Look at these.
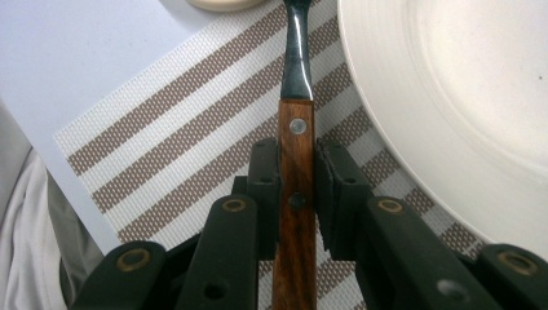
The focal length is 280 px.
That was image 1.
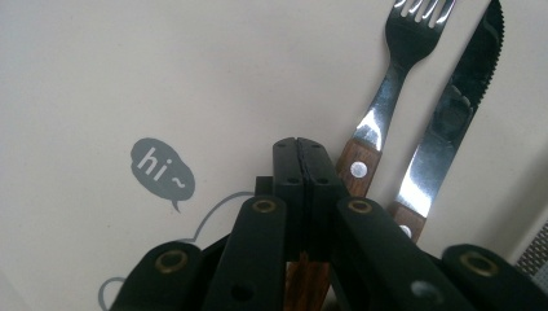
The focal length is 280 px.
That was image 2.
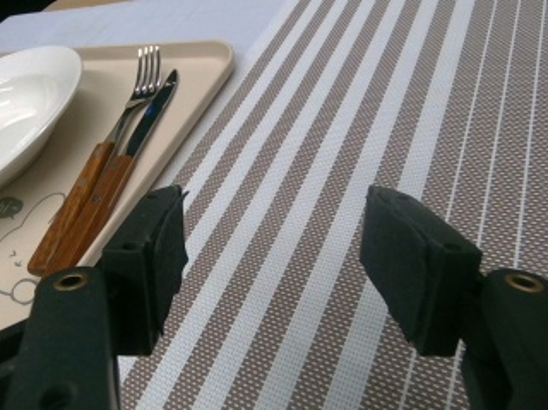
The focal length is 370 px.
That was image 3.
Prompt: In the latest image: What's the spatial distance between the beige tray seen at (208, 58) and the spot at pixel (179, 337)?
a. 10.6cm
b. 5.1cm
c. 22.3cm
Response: c

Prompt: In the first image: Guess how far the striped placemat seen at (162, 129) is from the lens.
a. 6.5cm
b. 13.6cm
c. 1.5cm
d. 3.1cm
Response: b

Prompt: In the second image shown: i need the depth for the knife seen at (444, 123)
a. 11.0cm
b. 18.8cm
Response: a

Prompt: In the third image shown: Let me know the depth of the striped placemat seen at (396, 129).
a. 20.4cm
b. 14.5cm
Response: a

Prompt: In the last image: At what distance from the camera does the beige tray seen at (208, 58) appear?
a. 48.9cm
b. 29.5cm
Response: b

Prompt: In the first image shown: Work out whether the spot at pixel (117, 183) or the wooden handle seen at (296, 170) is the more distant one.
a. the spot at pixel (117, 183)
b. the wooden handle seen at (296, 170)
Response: a

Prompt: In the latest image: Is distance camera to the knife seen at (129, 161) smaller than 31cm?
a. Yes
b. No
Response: a

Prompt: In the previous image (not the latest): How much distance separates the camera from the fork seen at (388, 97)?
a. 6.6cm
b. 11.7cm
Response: b

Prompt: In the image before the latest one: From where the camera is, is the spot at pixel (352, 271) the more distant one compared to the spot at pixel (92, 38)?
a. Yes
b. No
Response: b

